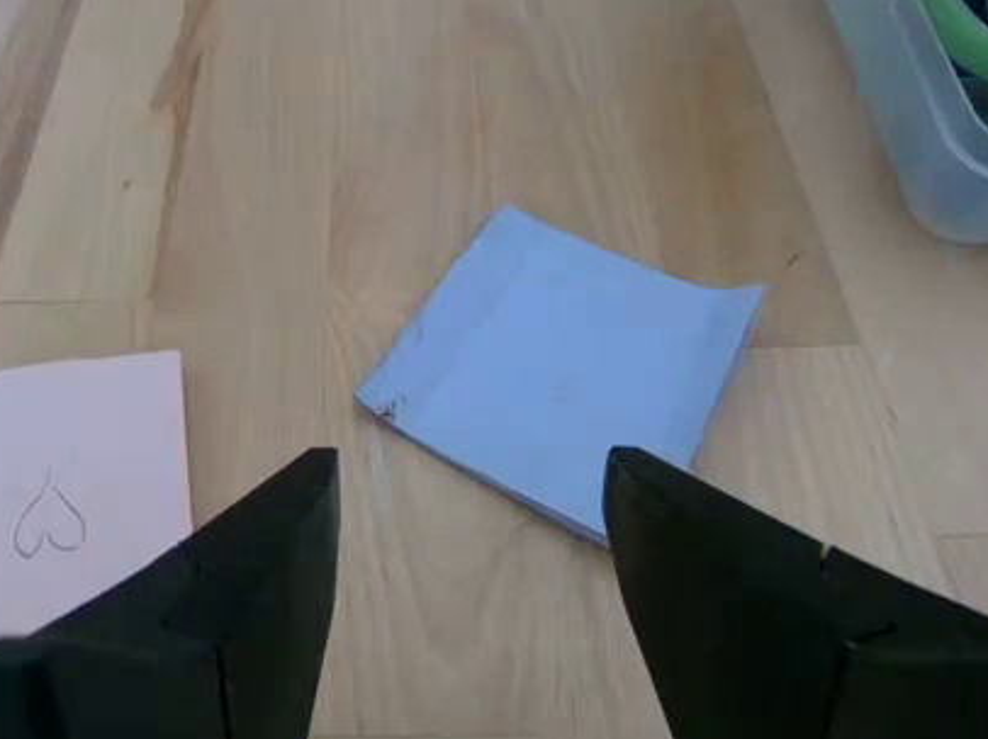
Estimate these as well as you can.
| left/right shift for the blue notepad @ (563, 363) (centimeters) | 3.1 to the right |
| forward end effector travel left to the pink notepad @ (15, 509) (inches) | 2.0 |
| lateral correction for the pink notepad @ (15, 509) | left |
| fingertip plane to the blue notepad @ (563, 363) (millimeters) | 87 |
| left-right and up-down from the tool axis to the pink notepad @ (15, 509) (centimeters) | 9.3 to the left and 3.8 down |
